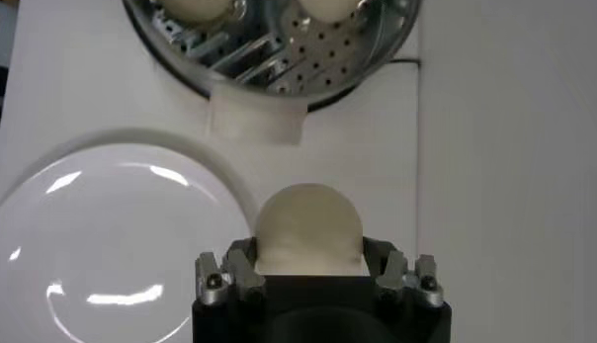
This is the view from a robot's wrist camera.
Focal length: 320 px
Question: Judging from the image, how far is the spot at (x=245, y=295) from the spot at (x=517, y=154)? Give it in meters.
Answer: Estimated: 0.37 meters.

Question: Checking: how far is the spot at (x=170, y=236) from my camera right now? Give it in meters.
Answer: It's 0.43 meters away.

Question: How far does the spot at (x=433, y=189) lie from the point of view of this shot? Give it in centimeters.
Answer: Approximately 51 centimeters.

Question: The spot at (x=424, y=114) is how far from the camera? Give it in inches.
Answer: I'd estimate 22 inches.

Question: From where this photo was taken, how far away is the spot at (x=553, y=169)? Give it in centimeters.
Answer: Depth: 34 centimeters.

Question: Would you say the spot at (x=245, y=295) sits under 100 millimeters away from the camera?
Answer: Nope.

